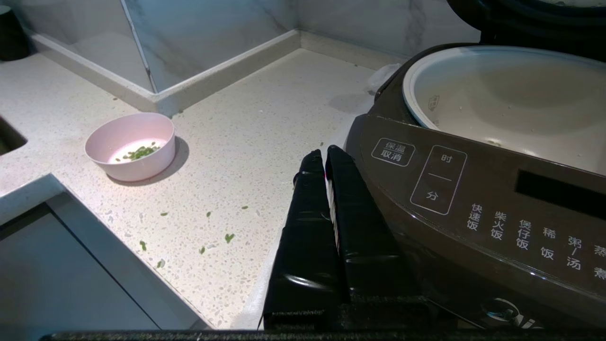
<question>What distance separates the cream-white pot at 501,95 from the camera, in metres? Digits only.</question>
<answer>0.372</answer>
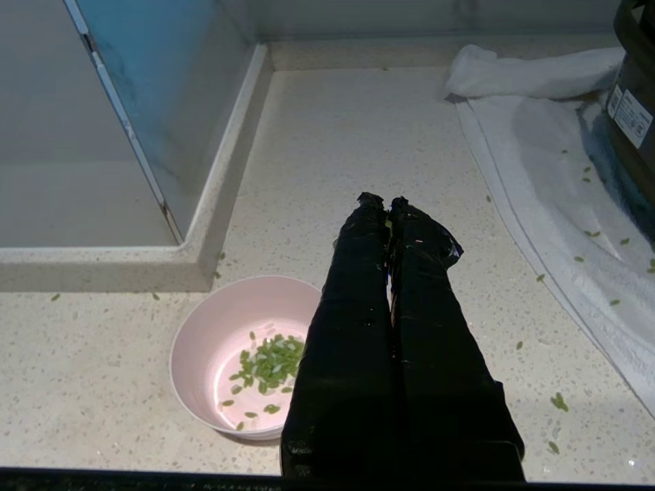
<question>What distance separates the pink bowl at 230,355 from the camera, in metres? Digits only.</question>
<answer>0.339</answer>
